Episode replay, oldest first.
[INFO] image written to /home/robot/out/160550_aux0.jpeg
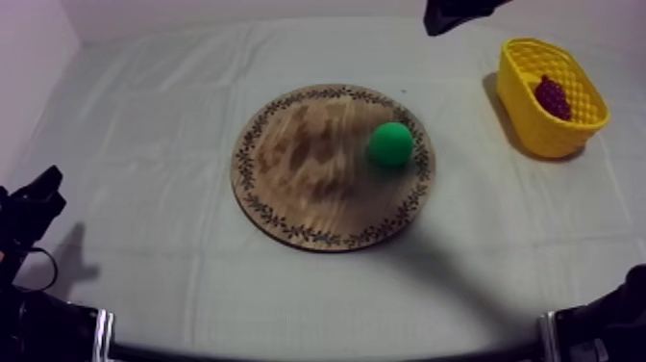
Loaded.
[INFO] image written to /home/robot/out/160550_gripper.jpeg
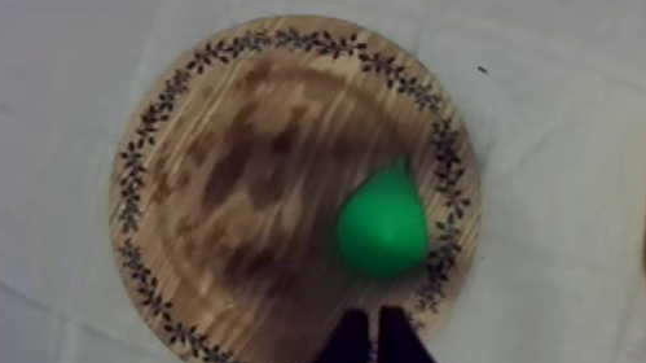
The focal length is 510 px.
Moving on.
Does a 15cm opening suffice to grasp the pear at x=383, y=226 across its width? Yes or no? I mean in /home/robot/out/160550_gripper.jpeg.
yes
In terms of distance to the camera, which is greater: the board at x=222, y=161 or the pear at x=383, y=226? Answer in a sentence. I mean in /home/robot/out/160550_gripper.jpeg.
Between the board at x=222, y=161 and the pear at x=383, y=226, the one lying at greater depth is the board.
